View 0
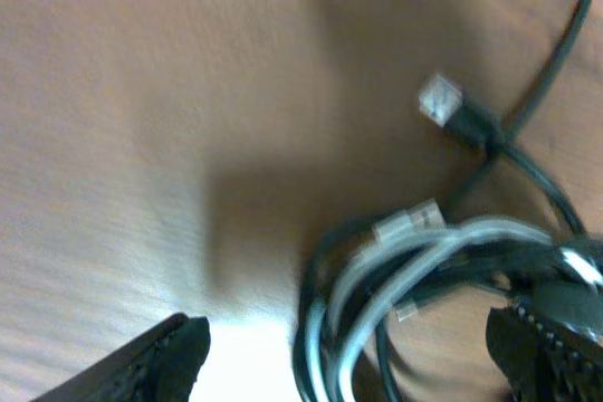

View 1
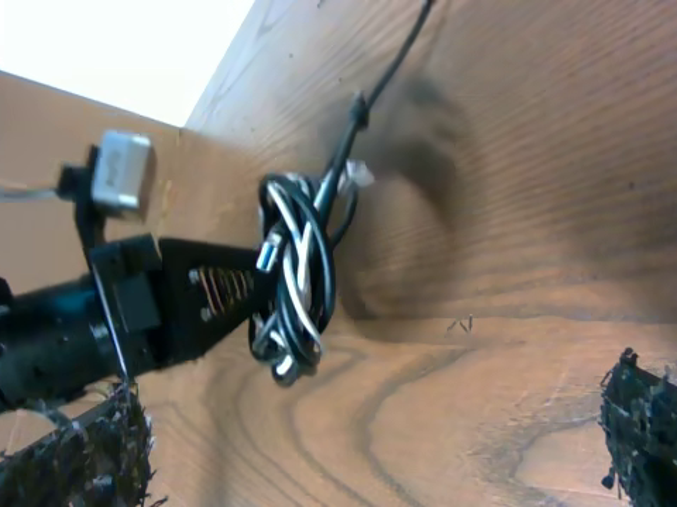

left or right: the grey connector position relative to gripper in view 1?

left

